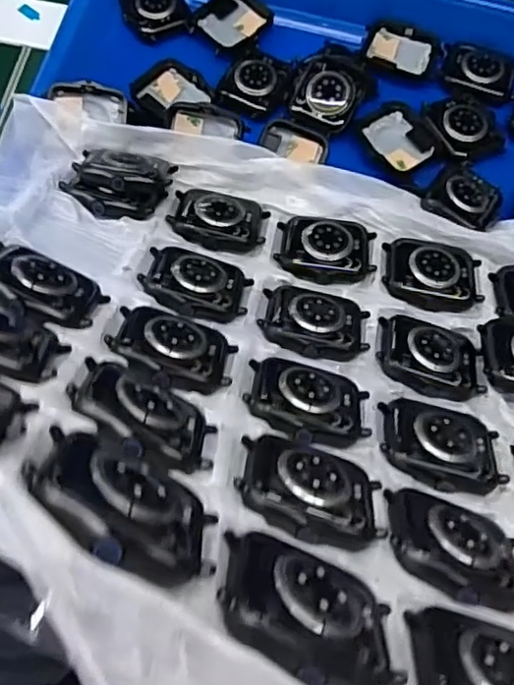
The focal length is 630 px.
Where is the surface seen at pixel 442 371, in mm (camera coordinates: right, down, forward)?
(78, 12, 273)

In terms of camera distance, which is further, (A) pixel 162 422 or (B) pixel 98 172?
(B) pixel 98 172

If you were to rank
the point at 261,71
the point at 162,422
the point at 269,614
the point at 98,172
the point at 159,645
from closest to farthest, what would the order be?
the point at 159,645, the point at 269,614, the point at 162,422, the point at 98,172, the point at 261,71

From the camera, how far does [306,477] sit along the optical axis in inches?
7.77

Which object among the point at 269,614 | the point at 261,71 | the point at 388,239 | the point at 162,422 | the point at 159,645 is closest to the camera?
the point at 159,645

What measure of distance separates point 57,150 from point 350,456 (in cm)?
21.2

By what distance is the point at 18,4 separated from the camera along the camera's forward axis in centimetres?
39.5

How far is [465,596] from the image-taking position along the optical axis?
0.636ft

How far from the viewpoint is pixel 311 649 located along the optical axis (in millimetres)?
143

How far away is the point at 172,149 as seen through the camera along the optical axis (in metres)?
0.32

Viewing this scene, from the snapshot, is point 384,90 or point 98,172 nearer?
point 98,172

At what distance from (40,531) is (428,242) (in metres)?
0.25

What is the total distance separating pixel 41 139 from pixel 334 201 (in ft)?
0.51

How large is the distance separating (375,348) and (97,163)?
15.7cm

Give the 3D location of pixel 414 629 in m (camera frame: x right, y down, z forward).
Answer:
(0.042, 0.076, 0.172)

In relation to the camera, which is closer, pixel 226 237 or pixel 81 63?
pixel 226 237

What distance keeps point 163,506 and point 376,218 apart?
218 mm

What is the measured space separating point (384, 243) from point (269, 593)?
0.21m

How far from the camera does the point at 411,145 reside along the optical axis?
35.5 centimetres

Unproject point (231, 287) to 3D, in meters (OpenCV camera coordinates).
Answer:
(-0.012, -0.024, 0.274)

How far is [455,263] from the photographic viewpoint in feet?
1.01

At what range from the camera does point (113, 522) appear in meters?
0.13

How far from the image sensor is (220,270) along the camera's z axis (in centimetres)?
27.6
